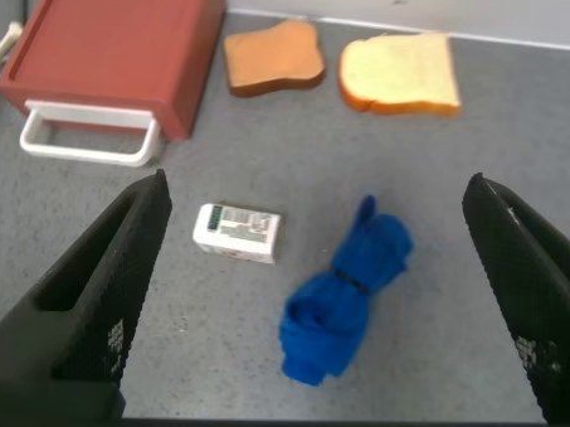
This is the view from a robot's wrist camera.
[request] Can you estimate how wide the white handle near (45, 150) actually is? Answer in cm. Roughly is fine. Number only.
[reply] 6
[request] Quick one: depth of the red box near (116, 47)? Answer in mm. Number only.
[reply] 438
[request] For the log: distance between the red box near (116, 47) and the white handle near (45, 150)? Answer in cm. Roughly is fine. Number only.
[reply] 14
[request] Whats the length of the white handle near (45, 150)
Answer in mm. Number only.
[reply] 156
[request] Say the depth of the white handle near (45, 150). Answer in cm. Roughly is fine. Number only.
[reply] 44
